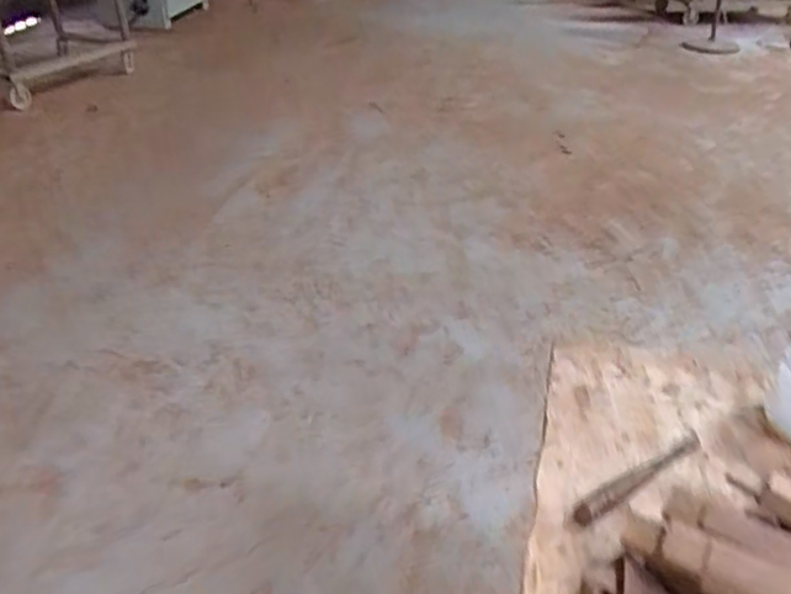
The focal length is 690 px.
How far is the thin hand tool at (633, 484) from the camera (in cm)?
67.9
